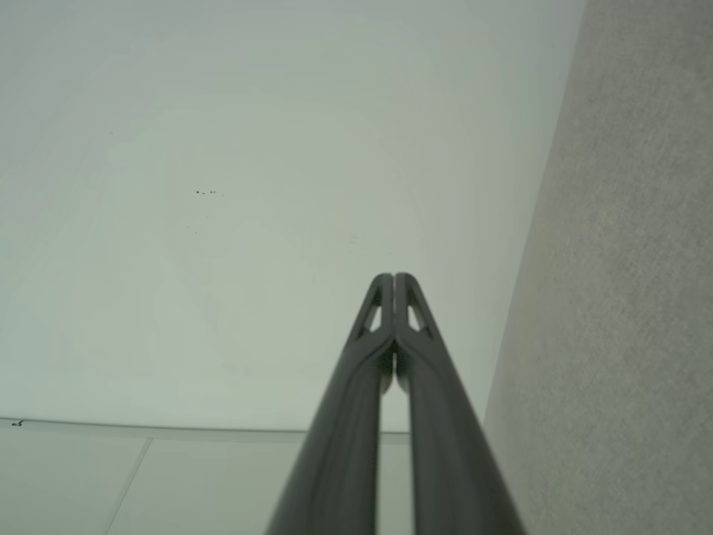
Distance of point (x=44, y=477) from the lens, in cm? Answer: I'd estimate 86.0 cm.
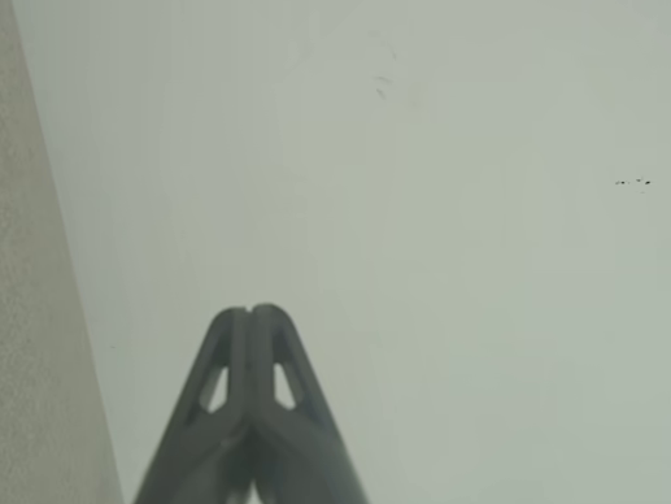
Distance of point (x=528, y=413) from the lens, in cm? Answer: I'd estimate 82.3 cm.
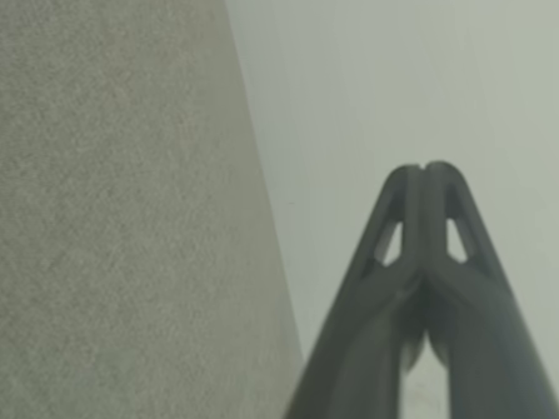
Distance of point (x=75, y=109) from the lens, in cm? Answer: I'd estimate 25.2 cm.
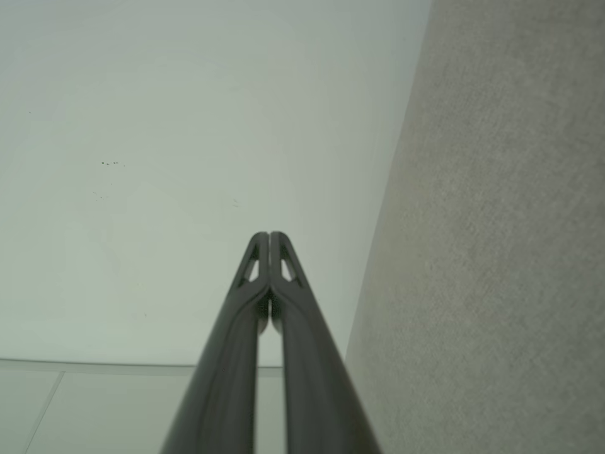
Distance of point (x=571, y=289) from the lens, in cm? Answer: I'd estimate 16.1 cm.
